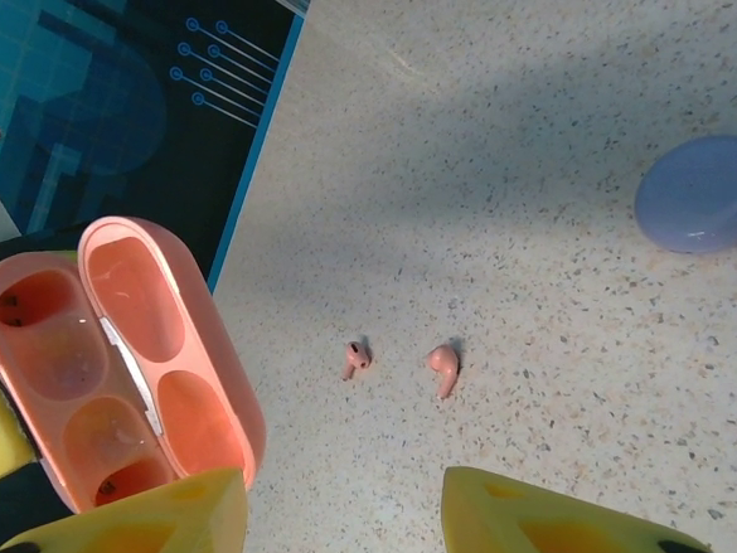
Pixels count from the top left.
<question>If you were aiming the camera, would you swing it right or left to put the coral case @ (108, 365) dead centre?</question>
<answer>left</answer>
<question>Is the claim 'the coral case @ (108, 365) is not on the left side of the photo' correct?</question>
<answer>no</answer>
